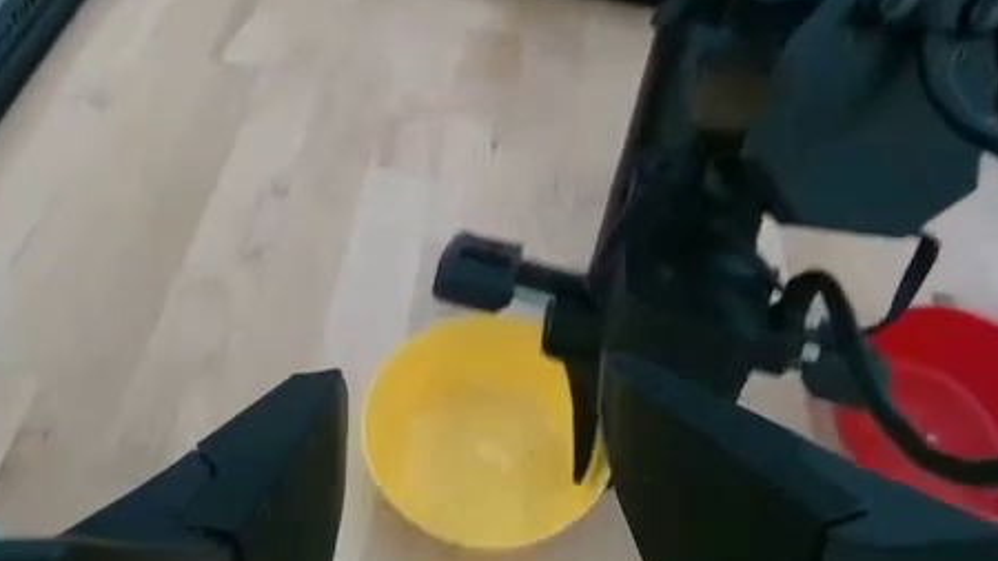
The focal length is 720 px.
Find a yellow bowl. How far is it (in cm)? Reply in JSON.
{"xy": [466, 402], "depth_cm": 39.1}
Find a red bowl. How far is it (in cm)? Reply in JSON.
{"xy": [979, 386], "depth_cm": 41.1}
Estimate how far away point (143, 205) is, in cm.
45.6
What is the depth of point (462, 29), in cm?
57.7
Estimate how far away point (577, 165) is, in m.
0.50
